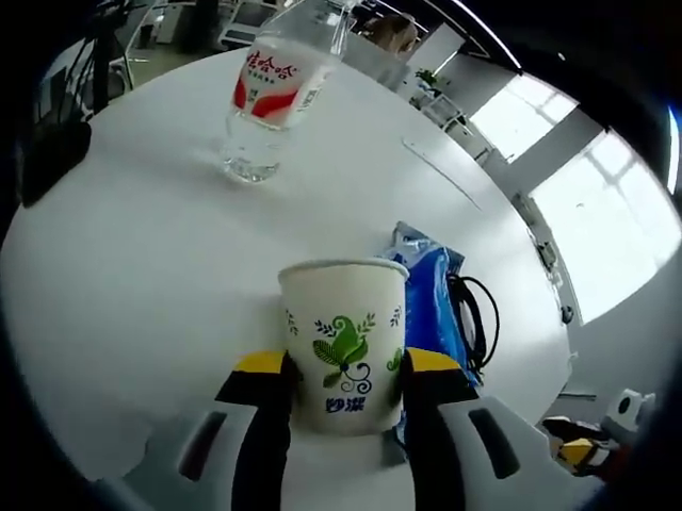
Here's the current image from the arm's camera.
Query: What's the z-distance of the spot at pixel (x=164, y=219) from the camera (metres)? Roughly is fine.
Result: 0.11 metres
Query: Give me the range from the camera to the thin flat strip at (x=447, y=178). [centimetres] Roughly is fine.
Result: 47 centimetres
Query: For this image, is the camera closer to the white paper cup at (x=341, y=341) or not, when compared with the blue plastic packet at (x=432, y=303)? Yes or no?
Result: yes
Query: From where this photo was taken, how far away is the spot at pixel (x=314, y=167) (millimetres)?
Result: 221 millimetres
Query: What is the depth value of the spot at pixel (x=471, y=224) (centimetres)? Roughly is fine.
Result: 41 centimetres
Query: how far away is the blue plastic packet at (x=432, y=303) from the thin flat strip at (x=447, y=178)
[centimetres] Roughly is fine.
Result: 41 centimetres
